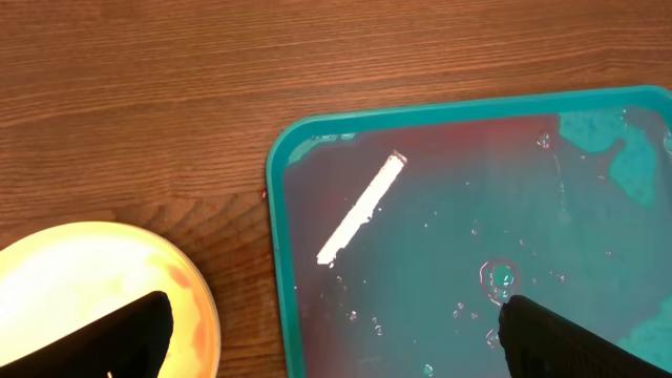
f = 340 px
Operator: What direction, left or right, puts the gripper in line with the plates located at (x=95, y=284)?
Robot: left
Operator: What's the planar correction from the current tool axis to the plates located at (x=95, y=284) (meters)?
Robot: left: 0.190; down: 0.111
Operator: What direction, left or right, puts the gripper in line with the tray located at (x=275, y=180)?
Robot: left
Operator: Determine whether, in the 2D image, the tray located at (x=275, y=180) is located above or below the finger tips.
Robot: above
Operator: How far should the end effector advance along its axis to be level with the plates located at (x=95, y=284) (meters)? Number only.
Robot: 0.134
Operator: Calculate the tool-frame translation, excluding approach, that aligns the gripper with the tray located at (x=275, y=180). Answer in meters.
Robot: left: 0.052; down: 0.046
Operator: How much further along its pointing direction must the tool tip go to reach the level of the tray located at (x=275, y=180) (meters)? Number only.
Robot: 0.191
